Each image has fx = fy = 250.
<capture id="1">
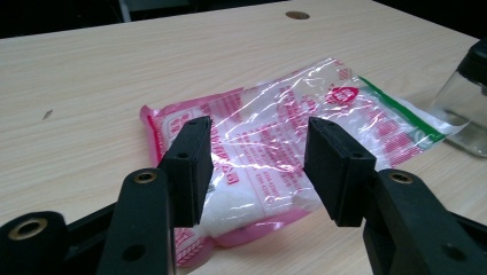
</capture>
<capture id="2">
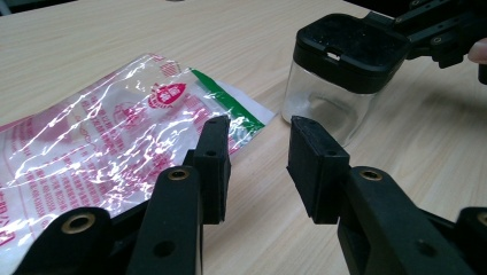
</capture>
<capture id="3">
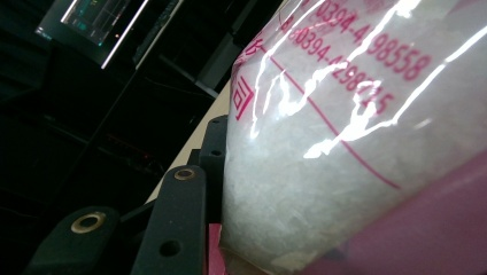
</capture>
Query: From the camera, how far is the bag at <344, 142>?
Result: 57 mm
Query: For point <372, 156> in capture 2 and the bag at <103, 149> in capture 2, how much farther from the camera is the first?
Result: 64 mm
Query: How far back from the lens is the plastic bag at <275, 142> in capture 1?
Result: 195 mm
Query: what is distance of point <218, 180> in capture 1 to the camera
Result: 173 mm
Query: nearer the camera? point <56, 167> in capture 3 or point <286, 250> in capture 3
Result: point <286, 250> in capture 3
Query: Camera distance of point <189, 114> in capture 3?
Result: 2023 mm
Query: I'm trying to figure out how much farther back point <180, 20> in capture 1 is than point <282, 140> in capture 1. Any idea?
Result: 259 mm
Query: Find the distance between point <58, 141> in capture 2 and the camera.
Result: 161 mm
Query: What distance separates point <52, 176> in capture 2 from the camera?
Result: 152 mm
